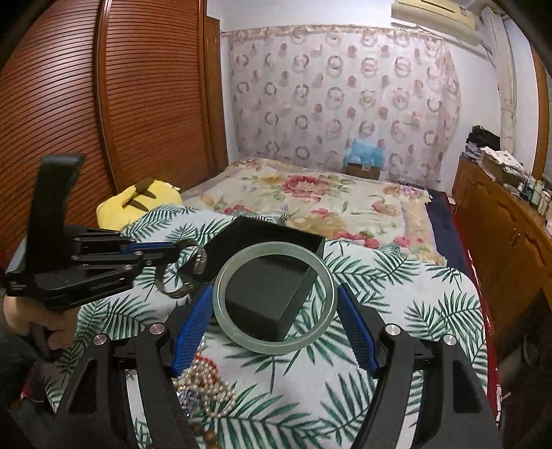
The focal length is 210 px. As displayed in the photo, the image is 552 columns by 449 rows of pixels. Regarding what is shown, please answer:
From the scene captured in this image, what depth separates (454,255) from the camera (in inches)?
25.49

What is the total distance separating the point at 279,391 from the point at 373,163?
194.6 centimetres

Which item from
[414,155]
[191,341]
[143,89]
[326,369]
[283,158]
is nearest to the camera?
[191,341]

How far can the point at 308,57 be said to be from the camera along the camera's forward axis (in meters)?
1.454

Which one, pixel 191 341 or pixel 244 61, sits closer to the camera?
pixel 191 341

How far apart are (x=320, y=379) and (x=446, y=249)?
859mm

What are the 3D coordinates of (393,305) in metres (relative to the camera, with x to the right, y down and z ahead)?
(0.147, 0.090, 0.223)

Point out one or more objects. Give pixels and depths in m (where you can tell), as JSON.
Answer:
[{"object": "box", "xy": [269, 297], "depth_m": 0.248}, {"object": "pale green jade bangle", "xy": [274, 347]}]

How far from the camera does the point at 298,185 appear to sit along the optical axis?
1197mm

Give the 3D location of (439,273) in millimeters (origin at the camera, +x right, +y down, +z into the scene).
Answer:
(249, 61, 248)

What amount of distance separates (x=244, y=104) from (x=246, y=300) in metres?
2.248

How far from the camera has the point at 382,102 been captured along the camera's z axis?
1.468 meters

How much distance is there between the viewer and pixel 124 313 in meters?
0.225

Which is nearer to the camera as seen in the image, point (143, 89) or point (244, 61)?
point (143, 89)

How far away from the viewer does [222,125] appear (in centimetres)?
204.4

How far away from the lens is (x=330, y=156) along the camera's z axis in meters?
1.961

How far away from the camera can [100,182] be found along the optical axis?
2.245ft

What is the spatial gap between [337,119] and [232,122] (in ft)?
3.716
